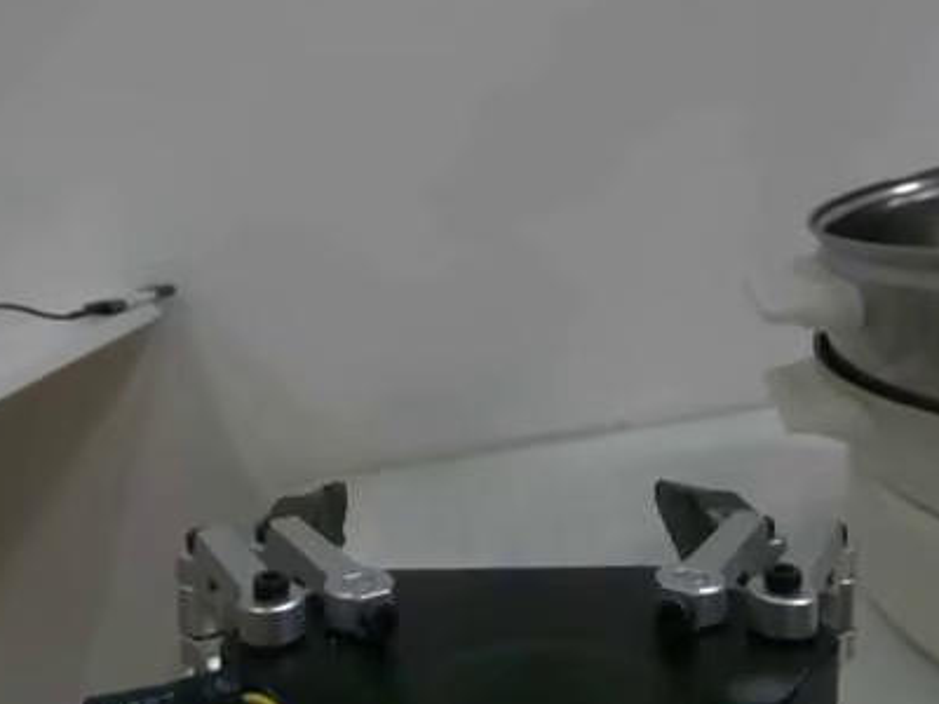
Q: The white handle seen at 801,296: how wide?
A: Approx. 0.050 metres.
Q: What's the camera's distance to the white handle seen at 801,296?
A: Approx. 0.374 metres.
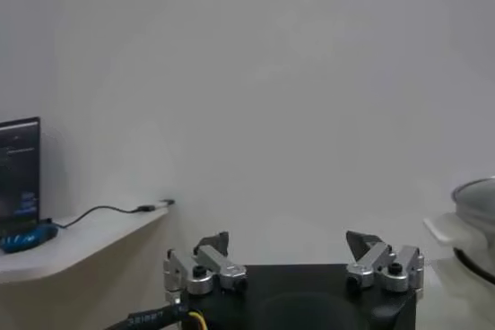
Q: What's the camera's distance to the white handle?
A: Approx. 0.323 metres.
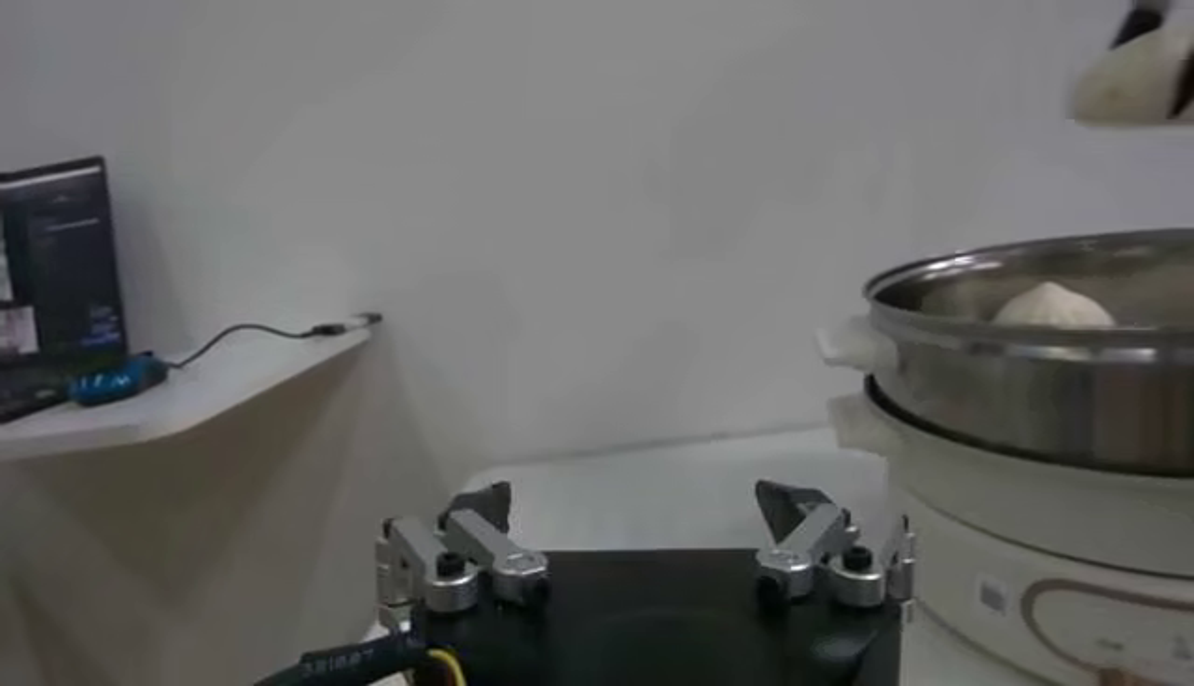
Q: What's the camera's distance to the white handle seen at 851,345?
A: Approx. 0.400 metres.
